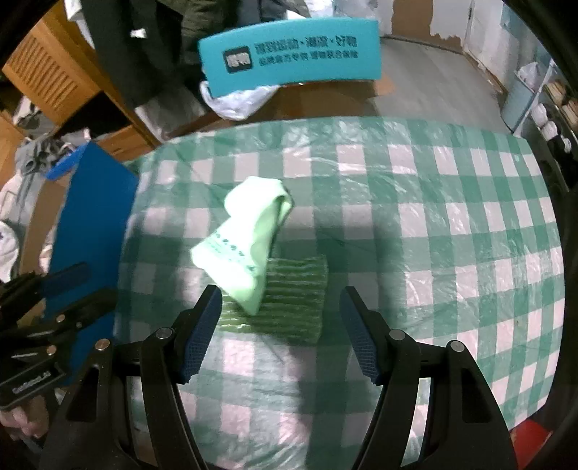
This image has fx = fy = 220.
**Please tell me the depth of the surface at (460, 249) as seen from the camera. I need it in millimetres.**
About 175 millimetres

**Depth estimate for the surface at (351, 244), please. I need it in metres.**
About 0.204 metres

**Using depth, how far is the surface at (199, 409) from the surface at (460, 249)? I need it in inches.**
About 12.4 inches

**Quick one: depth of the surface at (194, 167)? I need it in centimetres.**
About 25.4 centimetres

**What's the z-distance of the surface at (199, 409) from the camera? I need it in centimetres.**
About 16.6 centimetres

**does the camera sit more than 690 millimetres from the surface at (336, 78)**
Nope

